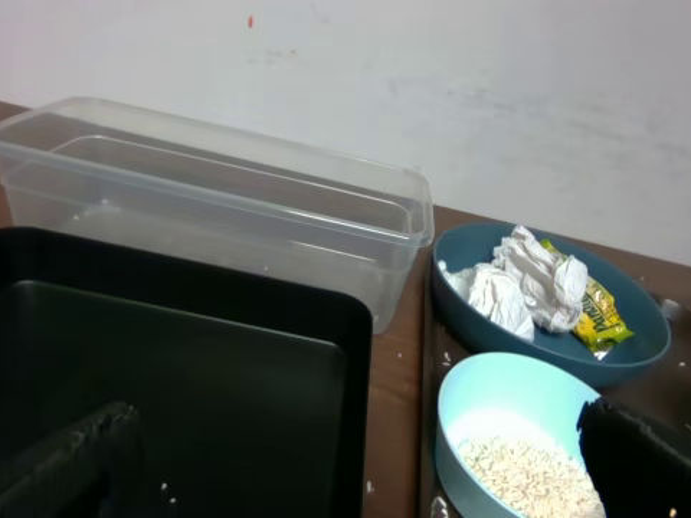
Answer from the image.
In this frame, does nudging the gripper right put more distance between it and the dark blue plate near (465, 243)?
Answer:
no
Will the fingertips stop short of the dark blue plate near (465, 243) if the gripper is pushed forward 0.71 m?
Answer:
no
